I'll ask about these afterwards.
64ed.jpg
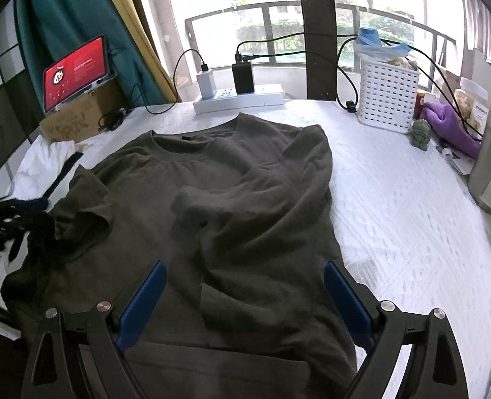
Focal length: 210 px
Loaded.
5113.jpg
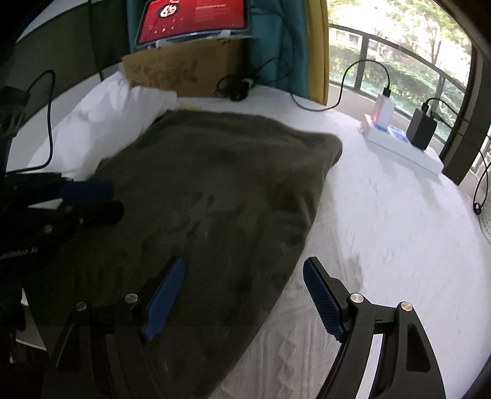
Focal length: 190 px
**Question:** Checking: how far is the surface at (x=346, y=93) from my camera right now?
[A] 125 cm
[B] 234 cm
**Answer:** [A] 125 cm

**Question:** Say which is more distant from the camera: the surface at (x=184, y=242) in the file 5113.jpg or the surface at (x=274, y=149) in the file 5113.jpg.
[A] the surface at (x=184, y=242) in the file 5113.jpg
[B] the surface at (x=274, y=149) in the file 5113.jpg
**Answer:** [B] the surface at (x=274, y=149) in the file 5113.jpg

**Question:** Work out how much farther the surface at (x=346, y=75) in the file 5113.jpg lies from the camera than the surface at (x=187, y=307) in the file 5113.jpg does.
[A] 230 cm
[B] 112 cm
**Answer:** [B] 112 cm

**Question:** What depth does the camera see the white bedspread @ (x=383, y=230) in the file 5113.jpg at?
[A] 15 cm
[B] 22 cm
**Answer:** [A] 15 cm

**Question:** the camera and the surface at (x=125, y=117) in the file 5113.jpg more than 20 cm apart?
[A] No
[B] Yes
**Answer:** [B] Yes

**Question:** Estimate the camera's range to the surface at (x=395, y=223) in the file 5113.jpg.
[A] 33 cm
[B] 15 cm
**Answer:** [B] 15 cm

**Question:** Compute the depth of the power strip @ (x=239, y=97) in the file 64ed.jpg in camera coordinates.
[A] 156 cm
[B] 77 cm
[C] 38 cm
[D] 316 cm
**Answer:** [C] 38 cm

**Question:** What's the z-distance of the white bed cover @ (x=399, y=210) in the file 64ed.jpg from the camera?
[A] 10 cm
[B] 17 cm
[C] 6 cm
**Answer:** [B] 17 cm

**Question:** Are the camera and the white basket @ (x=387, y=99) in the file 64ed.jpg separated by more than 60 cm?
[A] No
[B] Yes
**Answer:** [A] No

